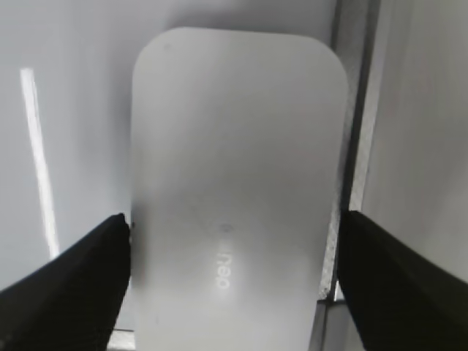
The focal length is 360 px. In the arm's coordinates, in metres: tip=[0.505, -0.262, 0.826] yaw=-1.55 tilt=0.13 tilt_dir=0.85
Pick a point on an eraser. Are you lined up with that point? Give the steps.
Eraser: pixel (234, 190)
Going straight down, the gripper lands at: (232, 237)
Offset right in the image ≈ 0.001 m
Offset up in the image ≈ 0.018 m
Image right, in the arm's axes = (cos(yaw), sin(yaw)) = (cos(-1.55), sin(-1.55)) = (0.021, -1.000)
Image up, in the arm's axes = (-sin(yaw), cos(yaw)) = (1.000, 0.021)
Move = offset right * image right + offset up * image up = 0.001 * (0.021, -1.000) + 0.018 * (1.000, 0.021) = (0.018, -0.001) m
Goal = tip + move = (0.505, -0.262) + (0.018, -0.001) = (0.523, -0.263) m
Length of the move = sqrt(0.018^2 + (-0.001)^2) = 0.018 m
Lined up (within 0.02 m)? 0.018 < 0.02, so yes
